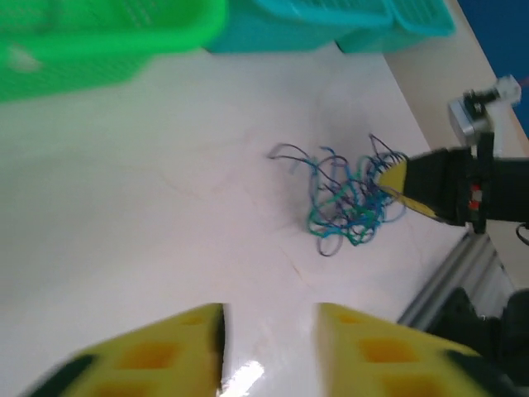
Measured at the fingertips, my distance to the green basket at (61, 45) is 15 centimetres.
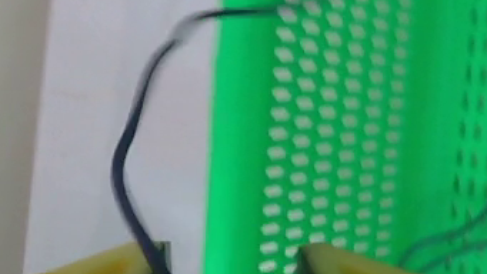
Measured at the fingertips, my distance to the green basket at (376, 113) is 15 centimetres.
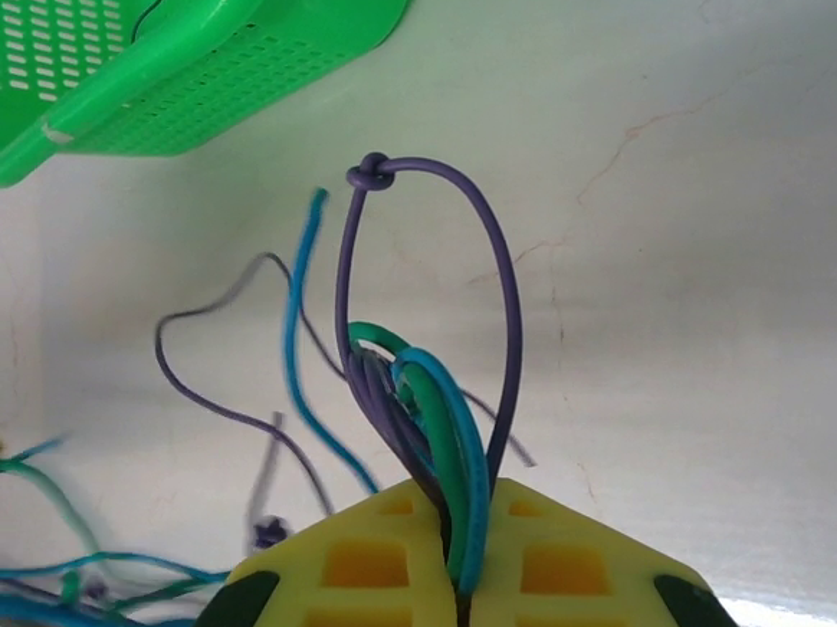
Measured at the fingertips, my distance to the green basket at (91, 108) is 20 centimetres.
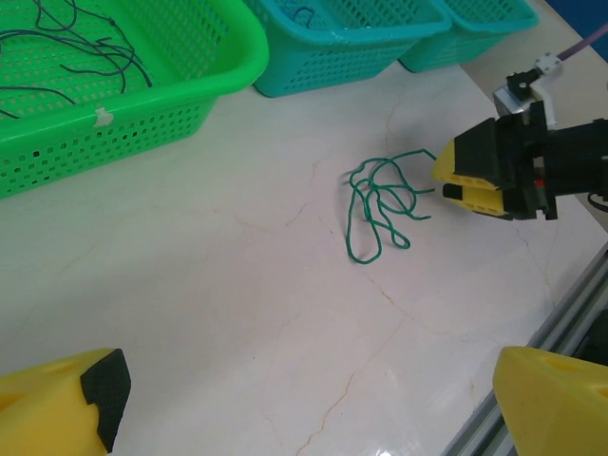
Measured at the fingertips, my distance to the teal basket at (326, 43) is 28 centimetres.
